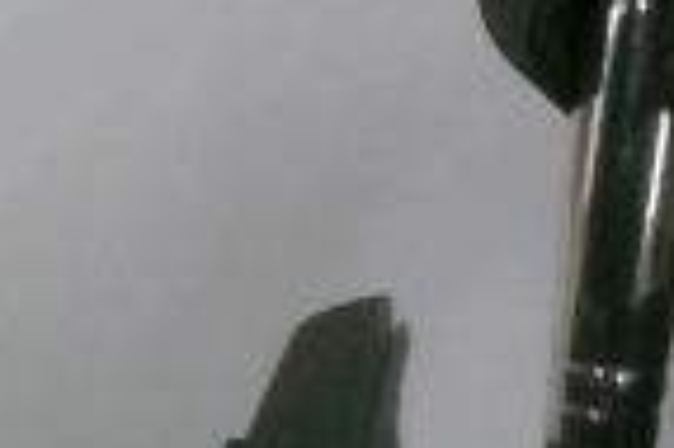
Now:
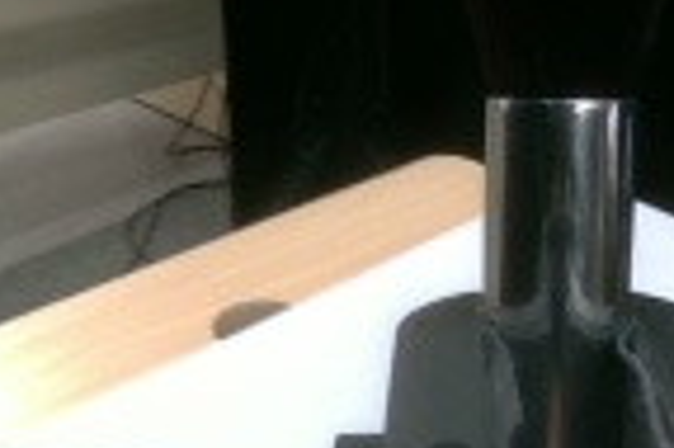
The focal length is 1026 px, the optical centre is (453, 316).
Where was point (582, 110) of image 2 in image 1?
moved
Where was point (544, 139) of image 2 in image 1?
moved
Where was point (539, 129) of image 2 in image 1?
moved
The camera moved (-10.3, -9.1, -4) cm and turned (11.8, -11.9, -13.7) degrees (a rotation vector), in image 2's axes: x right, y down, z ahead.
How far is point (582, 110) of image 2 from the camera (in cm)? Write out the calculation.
Match in image 1: it moved, so can't triangulate
Estimated depth ≈ 8.9 cm
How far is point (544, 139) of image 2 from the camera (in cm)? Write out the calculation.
Match in image 1: it moved, so can't triangulate
Estimated depth ≈ 9.0 cm
